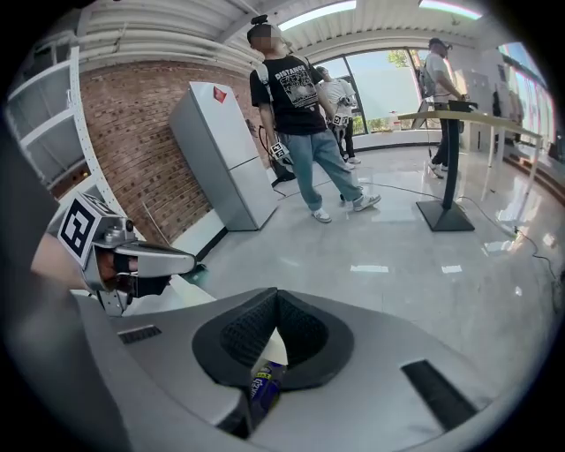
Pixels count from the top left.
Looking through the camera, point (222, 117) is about three feet away.
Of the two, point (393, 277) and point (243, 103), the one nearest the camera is point (393, 277).
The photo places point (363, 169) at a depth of six feet.
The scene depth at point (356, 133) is nine feet.
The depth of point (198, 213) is four feet.
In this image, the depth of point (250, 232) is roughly five feet.
